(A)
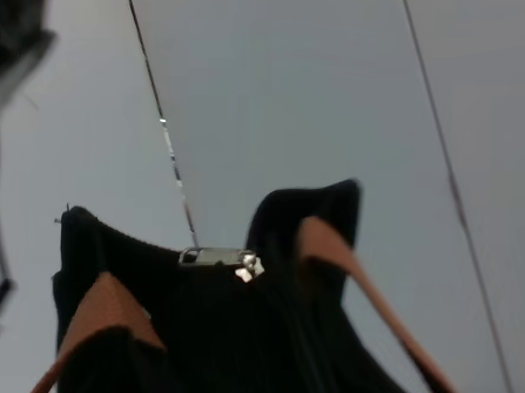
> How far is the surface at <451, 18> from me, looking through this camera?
About 19.5 inches from the camera.
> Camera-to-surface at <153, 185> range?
30.2 inches or so.
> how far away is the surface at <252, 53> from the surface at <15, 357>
Around 14.2 inches, point to point.
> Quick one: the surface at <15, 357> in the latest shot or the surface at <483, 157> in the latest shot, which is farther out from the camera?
The more distant is the surface at <15, 357> in the latest shot.
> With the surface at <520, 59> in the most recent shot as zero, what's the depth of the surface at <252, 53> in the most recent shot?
Depth difference is 6.8 inches.
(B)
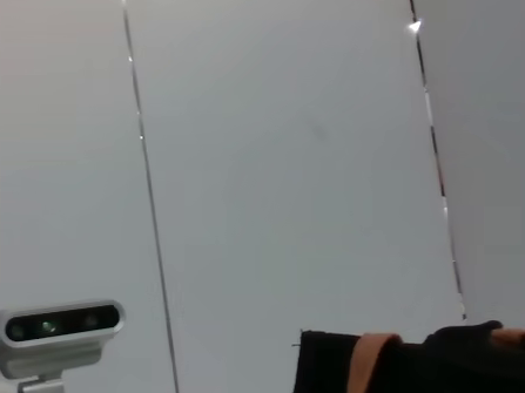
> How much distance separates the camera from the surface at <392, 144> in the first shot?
The depth is 22.1 inches.
